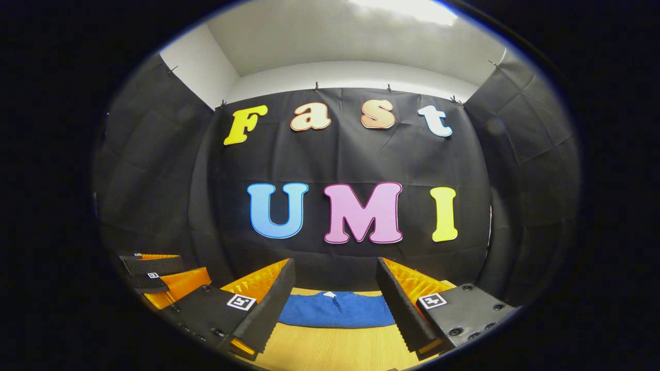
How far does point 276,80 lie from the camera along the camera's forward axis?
1.112m

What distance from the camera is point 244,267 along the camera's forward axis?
2.530ft

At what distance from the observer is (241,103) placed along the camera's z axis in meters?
0.986

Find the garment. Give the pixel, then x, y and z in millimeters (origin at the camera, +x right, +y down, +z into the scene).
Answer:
(337, 311), at (28, 563, 489)

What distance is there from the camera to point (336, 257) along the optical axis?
2.440 ft

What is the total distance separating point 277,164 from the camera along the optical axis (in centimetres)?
85.9

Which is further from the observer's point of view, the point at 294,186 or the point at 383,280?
the point at 294,186

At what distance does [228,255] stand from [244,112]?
110.9 cm

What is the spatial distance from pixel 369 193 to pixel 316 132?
1.626 ft

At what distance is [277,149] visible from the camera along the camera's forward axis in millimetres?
873

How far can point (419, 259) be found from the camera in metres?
0.678

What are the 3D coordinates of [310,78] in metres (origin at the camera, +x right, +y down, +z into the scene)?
(-0.175, -1.084, 1.085)

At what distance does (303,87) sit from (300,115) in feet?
1.280

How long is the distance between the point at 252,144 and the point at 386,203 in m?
0.842

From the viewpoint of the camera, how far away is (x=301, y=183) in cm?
83.4

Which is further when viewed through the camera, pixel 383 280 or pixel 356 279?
pixel 356 279

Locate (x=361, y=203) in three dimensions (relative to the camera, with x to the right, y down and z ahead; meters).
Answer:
(0.144, 0.074, 0.775)

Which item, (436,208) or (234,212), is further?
(234,212)
